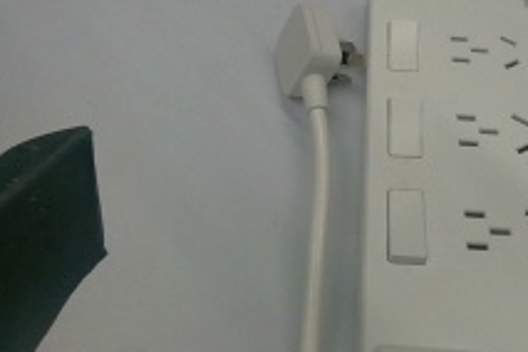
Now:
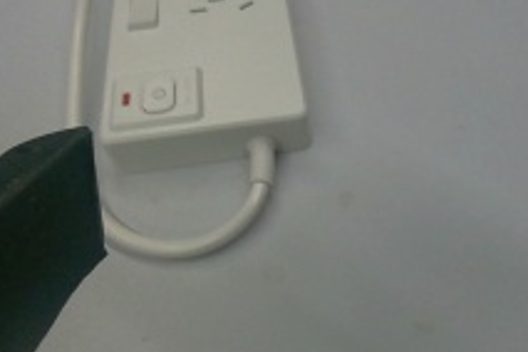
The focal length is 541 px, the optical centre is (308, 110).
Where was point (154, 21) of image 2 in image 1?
[422, 255]
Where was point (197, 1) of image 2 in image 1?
[475, 228]
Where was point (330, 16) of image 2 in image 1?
out of view
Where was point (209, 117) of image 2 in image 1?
out of view
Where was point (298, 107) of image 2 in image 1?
out of view
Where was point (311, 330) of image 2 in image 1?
out of view
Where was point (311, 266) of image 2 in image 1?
out of view
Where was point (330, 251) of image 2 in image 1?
out of view
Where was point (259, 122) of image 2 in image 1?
out of view
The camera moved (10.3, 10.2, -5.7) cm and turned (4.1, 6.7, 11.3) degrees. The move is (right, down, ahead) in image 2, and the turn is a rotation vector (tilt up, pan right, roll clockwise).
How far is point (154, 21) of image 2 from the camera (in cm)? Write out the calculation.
In image 1: (422, 255)
Lens distortion: small
Corrected for the turn = (422, 255) rotated by (-4.1, -6.7, -11.3) degrees = (389, 274)
Shift in y = 274 - 21 = 253 px
Pixels from centre = 274 - 110 = 164 px
Depth = (focal length * move down - pixels from centre * move ahead) / shift = (541 * 10.2 - 164 * (-5.7)) / 253 = (5518.2 - (-934.8)) / 253 = 6453 / 253 = 25.5 cm
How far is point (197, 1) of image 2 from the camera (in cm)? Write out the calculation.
In image 1: (475, 228)
Lens distortion: small
Corrected for the turn = (475, 228) rotated by (-4.1, -6.7, -11.3) degrees = (433, 236)
Shift in x = 433 - 197 = 236 px
Pixels from centre = 433 - 308 = 125 px
Depth = (focal length * move right - pixels from centre * move ahead) / shift = (541 * 10.3 - 125 * (-5.7)) / 236 = (5572.3 - (-712.5)) / 236 = 6284.8 / 236 = 26.6 cm
